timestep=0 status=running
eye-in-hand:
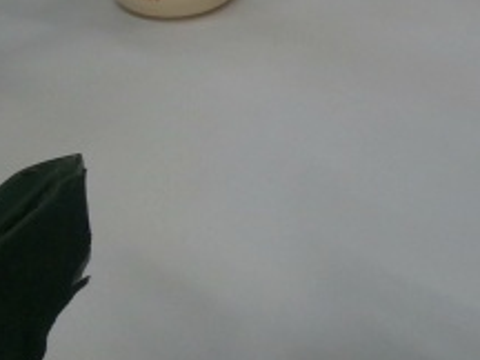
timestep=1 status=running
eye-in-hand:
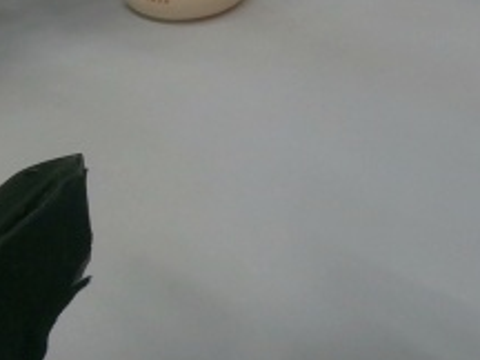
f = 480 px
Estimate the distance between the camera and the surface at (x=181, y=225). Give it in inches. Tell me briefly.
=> About 8.4 inches.
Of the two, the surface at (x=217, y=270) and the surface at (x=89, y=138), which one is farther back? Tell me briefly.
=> The more distant is the surface at (x=89, y=138).
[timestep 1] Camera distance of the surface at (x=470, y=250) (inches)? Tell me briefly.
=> Close to 7.7 inches.
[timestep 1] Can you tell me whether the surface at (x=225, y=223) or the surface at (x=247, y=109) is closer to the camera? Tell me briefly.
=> That would be the surface at (x=225, y=223).
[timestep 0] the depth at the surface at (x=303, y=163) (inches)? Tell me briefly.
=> Roughly 9.3 inches from the viewpoint.
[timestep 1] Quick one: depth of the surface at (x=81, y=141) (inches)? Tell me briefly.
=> I'd say 10.1 inches.
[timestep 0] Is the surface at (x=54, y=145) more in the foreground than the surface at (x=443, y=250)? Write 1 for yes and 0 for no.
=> 0
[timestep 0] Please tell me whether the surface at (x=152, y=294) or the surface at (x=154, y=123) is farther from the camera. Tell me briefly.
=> I think the surface at (x=154, y=123).
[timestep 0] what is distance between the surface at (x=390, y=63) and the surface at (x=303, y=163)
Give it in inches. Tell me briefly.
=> Estimated: 4.1 inches.
